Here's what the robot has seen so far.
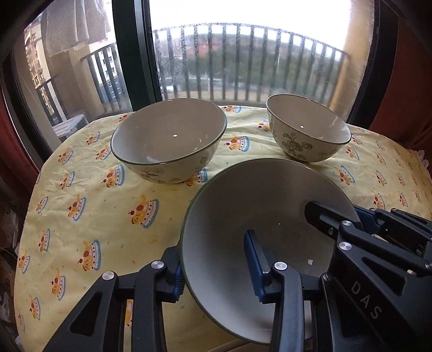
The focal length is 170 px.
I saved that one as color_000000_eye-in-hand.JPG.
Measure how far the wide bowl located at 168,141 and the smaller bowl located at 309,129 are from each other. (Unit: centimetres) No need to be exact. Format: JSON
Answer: {"result_cm": 20}
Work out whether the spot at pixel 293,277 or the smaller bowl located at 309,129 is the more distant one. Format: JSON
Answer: {"result": "smaller bowl located at 309,129"}
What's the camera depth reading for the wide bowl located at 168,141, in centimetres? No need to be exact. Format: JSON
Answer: {"result_cm": 20}
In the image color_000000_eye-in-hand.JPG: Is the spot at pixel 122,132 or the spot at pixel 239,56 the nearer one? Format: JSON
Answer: {"result": "spot at pixel 122,132"}
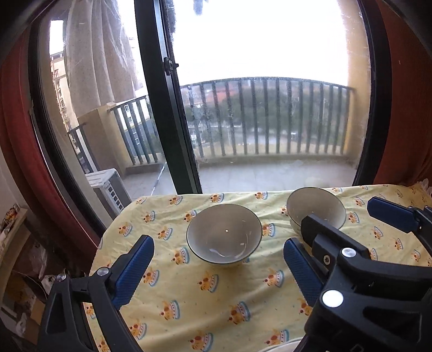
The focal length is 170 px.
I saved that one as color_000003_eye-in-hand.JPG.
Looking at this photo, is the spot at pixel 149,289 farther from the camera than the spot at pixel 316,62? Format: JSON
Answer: {"result": false}
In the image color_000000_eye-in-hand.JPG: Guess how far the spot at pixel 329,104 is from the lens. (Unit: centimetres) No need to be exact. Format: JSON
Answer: {"result_cm": 46}
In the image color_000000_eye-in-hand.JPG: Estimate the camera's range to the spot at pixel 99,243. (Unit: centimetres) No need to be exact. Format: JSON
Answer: {"result_cm": 14}
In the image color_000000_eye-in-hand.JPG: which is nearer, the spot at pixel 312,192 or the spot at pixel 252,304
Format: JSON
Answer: {"result": "spot at pixel 252,304"}
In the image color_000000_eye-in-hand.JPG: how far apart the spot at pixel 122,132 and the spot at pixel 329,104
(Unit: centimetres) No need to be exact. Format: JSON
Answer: {"result_cm": 62}
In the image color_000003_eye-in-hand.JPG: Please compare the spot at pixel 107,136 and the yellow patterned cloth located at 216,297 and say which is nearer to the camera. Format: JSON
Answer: {"result": "yellow patterned cloth located at 216,297"}
